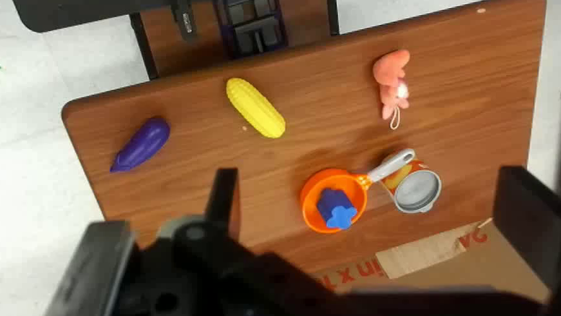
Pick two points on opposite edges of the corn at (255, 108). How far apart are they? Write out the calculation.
True size ≈ 8.5 cm
Endpoints: (228, 81), (281, 135)
Apparent size = √((281 - 228)² + (135 - 81)²) = 76 px
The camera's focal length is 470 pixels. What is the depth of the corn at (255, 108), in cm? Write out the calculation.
Distance from the camera = focal length · true size / apparent size = 470 · 8.5 / 76 = 52.6 cm
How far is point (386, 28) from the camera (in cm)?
55.3
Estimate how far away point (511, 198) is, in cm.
15.2
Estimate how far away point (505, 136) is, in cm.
66.2
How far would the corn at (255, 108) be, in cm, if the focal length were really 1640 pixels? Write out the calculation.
Distance from the camera = focal length · true size / apparent size = 1640 · 8.5 / 76 = 183.4 cm
